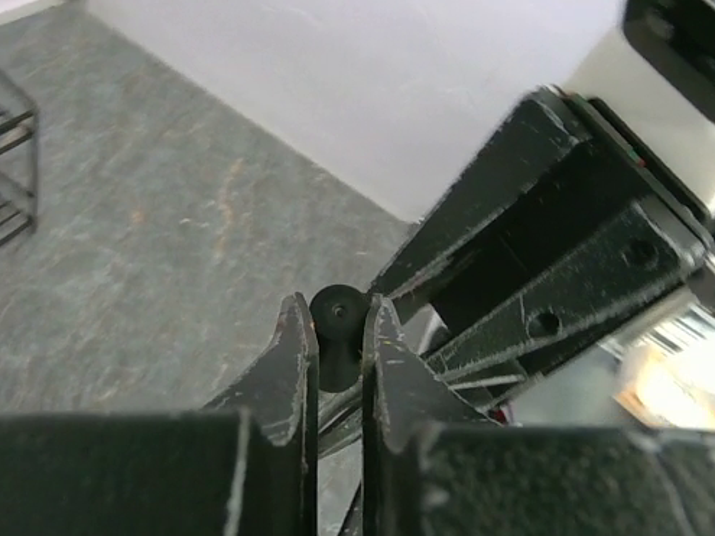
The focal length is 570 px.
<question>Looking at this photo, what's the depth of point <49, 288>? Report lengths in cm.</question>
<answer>Depth: 56 cm.</answer>
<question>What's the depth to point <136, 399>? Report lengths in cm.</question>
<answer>53 cm or so.</answer>
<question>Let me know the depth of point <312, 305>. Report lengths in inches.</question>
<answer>Looks like 5 in.</answer>
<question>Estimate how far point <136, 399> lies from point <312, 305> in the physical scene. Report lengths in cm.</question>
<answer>They're about 46 cm apart.</answer>
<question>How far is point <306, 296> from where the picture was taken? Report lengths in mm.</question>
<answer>692 mm, roughly.</answer>
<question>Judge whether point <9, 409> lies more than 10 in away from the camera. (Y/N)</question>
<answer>Y</answer>
